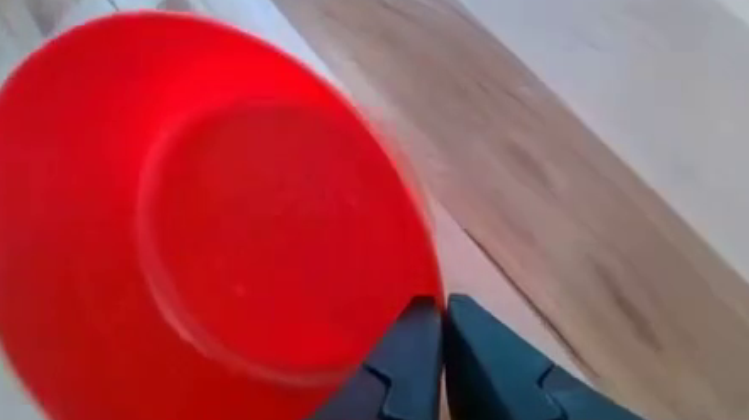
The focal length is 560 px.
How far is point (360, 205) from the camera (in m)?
0.142
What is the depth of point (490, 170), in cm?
16.0
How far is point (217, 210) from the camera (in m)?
0.151
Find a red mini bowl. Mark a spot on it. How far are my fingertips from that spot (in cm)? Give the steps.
Where the fingertips would meet: pixel (447, 320), depth ≈ 10.9 cm
Red mini bowl: pixel (200, 239), depth ≈ 15.3 cm
Forward = object depth − fingertip depth = 15.3 − 10.9 = 4.4 cm
Right of the fingertips ≈ -6.3 cm
Down from the fingertips ≈ -1.4 cm
Distance = √(forward² + right² + down²) = √(4.4² + (-6.3)² + (-1.4)²) = 7.8 cm
